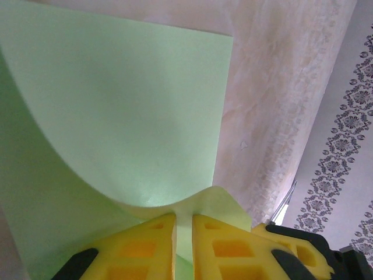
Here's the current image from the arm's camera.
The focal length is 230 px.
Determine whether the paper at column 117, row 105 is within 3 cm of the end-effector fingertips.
no
